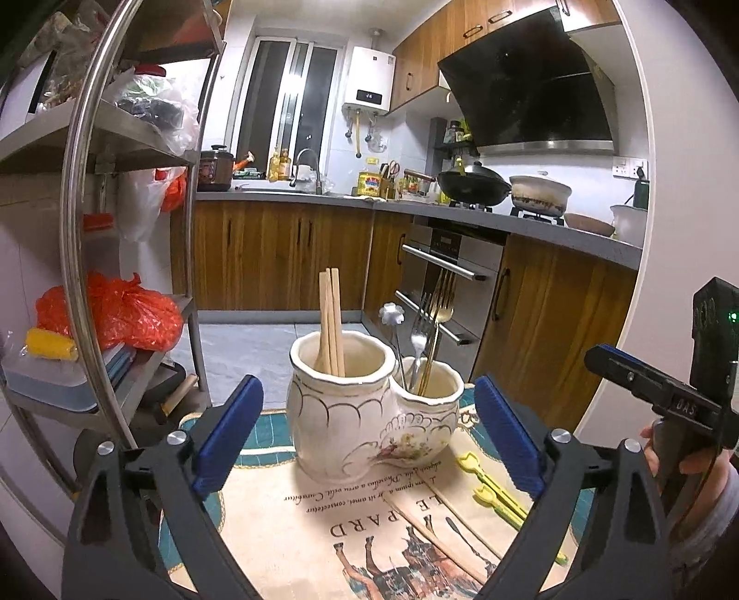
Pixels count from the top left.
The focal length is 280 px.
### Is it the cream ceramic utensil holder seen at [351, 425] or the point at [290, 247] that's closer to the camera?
the cream ceramic utensil holder seen at [351, 425]

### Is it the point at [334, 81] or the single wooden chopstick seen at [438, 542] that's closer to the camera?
the single wooden chopstick seen at [438, 542]

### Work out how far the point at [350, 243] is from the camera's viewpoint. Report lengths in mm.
about 1640 mm

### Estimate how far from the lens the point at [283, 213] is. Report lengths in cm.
about 145.8 cm

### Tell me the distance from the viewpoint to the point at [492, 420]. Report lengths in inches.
about 3.7 in

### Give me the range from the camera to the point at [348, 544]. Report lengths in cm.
about 16.9 cm

